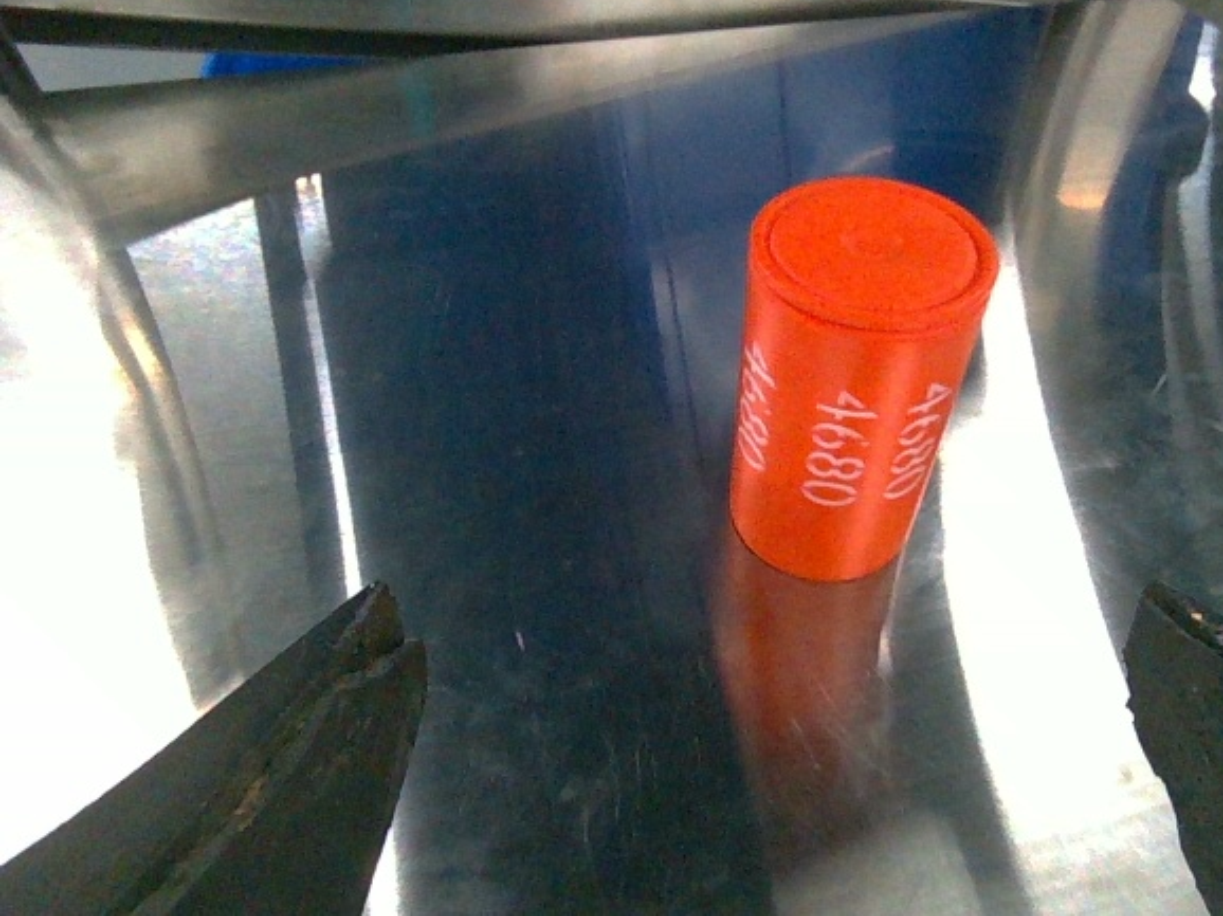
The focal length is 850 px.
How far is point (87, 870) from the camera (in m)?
0.060
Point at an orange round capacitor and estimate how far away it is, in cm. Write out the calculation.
Location: (872, 271)
Edges: (742, 370), (957, 387)
Span in the image = sqrt((957 - 742)^2 + (387 - 370)^2) = 216 px
Physical span ≈ 4.3 cm
Depth = focal length * physical span / span in the image = 850 * 4.3 / 216 = 16.9 cm
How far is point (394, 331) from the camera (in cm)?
27.9
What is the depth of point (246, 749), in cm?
7.0
